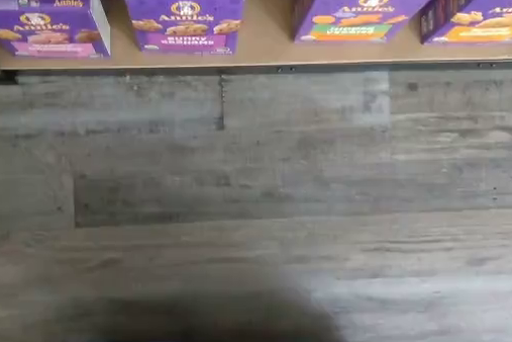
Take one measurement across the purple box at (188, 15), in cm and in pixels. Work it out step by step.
Real size ≈ 13.9 cm
Edge pixels: (129, 15), (242, 15)
Apparent size = 242 - 129 = 113 px
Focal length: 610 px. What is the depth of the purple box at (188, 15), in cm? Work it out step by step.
Distance from the camera = focal length * real size / apparent size = 610 * 13.9 / 113 = 75.0 cm
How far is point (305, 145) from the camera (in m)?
0.961
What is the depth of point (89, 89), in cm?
96.3
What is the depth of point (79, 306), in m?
0.949
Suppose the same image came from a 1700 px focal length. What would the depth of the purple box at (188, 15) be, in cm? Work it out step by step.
Distance from the camera = focal length * real size / apparent size = 1700 * 13.9 / 113 = 209.1 cm
